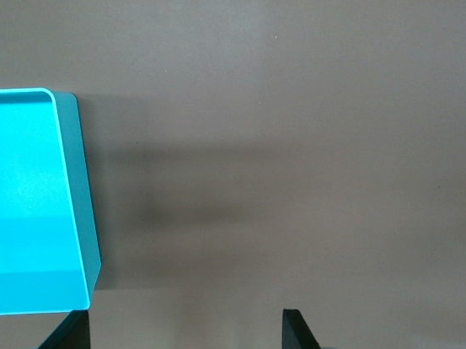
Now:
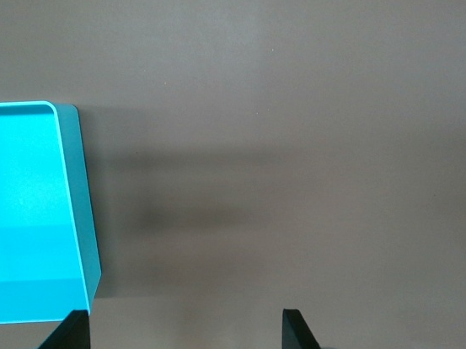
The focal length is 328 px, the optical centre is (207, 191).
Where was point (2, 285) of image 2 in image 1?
[2, 276]
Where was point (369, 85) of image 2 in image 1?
[375, 75]
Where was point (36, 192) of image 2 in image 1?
[35, 183]
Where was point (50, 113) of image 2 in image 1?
[49, 101]
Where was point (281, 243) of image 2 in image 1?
[283, 235]
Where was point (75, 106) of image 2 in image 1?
[74, 94]
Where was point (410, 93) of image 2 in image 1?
[418, 83]
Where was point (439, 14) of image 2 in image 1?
[450, 0]
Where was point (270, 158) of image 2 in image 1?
[273, 150]
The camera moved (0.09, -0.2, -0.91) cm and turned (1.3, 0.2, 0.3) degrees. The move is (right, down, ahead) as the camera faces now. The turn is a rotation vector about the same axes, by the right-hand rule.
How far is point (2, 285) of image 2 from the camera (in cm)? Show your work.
Same point in image 1: (2, 276)
Lens distortion: small
With the camera's turn undone = (2, 276) rotated by (-1.3, -0.2, -0.3) degrees = (0, 285)
Parallax in x = 0 - 2 = -2 px, too small to triangulate
Depth by eye: about 57.7 cm
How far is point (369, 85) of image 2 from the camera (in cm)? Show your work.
Same point in image 1: (375, 75)
Lens distortion: small
With the camera's turn undone = (375, 75) rotated by (-1.3, -0.2, -0.3) degrees = (372, 83)
Parallax in x = 372 - 369 = 3 px, too small to triangulate
Depth by eye: about 50.3 cm
